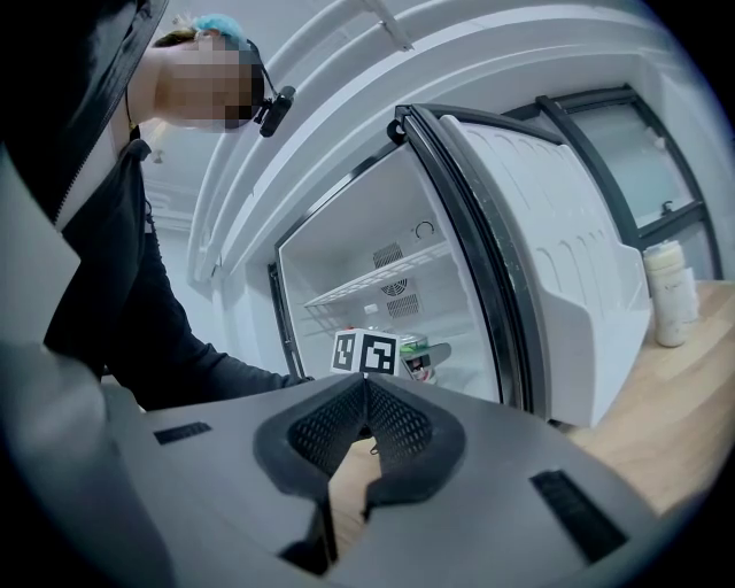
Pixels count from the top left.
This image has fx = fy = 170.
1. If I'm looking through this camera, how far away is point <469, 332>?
About 14.0 in.
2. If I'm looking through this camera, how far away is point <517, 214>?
About 5.2 in.
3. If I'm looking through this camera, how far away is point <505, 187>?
About 5.4 in.
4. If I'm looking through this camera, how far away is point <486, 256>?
About 5.3 in.
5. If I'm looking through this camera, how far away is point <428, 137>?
About 5.9 in.
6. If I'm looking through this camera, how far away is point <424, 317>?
About 16.5 in.
